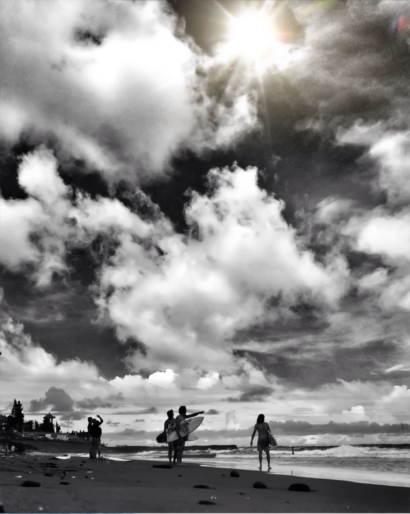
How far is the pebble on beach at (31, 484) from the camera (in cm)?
462.9
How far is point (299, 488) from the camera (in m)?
6.06
